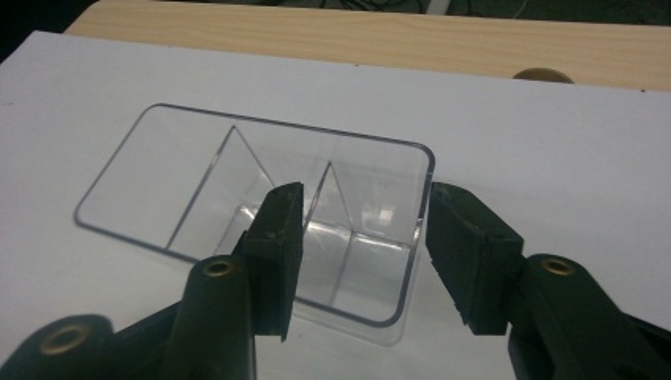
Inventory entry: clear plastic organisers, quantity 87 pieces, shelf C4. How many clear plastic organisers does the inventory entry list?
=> The entry lists 87 pieces.
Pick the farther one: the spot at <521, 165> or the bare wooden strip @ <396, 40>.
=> It's the bare wooden strip @ <396, 40>.
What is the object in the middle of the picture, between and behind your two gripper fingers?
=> It is a clear plastic container with dividers inside.
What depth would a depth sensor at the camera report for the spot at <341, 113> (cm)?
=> The depth is 26.7 cm.
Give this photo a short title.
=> Gripper over clear divided container
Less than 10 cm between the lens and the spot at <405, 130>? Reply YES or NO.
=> NO
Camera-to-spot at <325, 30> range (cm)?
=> 35.0 cm from the camera.
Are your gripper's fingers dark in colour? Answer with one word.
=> Yes
